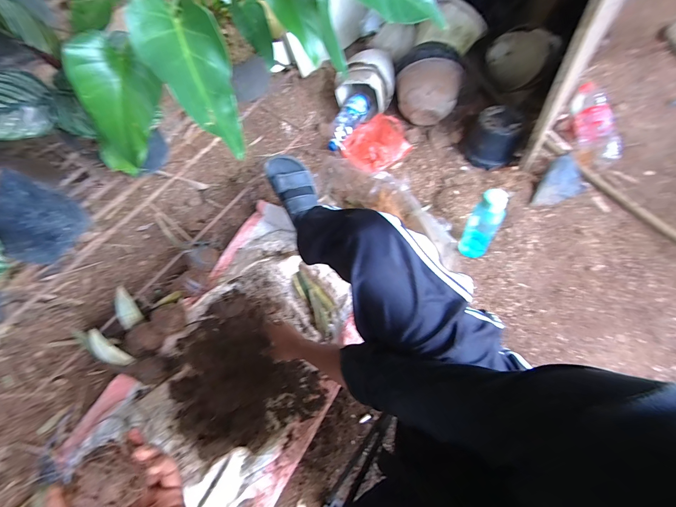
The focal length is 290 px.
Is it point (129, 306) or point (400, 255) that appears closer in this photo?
point (400, 255)

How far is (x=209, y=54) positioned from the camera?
14.62 inches

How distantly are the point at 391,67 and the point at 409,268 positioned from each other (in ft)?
3.047

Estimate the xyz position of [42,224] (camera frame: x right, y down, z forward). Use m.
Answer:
(-0.547, -0.054, 0.528)

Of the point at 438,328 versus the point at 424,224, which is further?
the point at 424,224

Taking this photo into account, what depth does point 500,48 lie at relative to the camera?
0.966 m

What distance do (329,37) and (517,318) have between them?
2.551 ft

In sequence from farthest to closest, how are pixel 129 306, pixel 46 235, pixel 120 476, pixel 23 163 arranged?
pixel 23 163
pixel 129 306
pixel 46 235
pixel 120 476

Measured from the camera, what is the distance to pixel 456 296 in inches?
13.86

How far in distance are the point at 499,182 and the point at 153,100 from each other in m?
0.901

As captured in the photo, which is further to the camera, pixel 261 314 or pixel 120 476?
pixel 261 314

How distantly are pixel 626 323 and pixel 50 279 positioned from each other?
1.586m

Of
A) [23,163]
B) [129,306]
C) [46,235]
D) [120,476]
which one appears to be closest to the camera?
[120,476]

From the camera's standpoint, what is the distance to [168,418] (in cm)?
70.5

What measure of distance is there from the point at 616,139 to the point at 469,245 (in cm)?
55.2

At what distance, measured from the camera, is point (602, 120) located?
90.6 centimetres

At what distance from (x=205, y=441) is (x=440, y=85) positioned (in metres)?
1.158

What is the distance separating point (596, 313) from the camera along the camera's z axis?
2.355 feet

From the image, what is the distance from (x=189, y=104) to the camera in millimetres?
348

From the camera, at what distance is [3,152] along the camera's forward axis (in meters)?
0.989

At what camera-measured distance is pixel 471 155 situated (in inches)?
35.85

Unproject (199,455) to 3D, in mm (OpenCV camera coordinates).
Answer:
(-322, 468, 664)

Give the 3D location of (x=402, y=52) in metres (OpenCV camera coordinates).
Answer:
(0.245, -0.760, 1.082)
